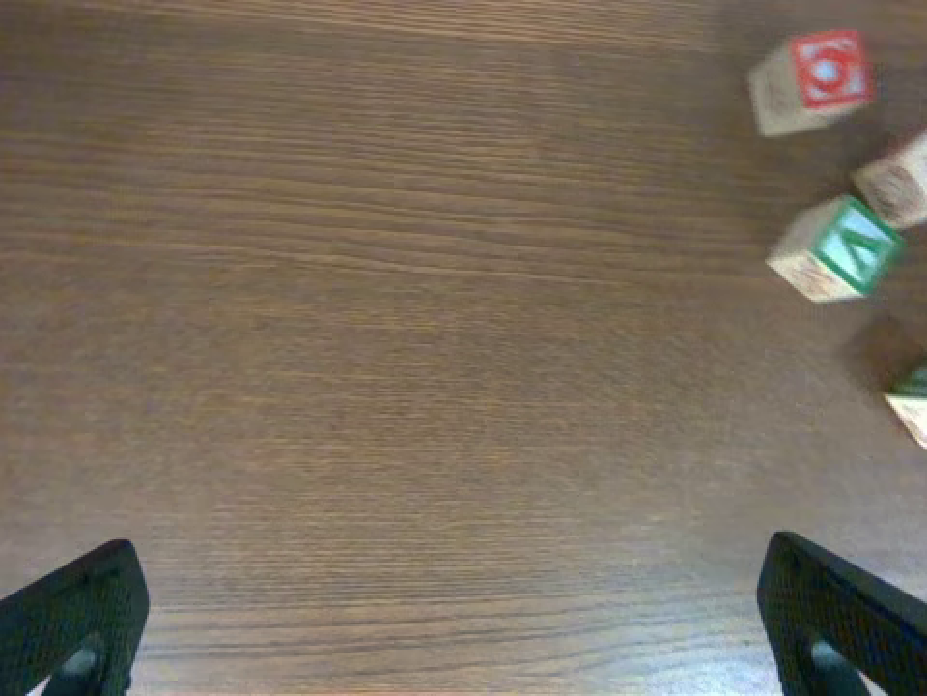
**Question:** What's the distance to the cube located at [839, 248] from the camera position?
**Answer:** It's roughly 24.9 centimetres from the lens.

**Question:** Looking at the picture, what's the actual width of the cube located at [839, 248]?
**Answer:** Around 4.1 centimetres, I'd say.

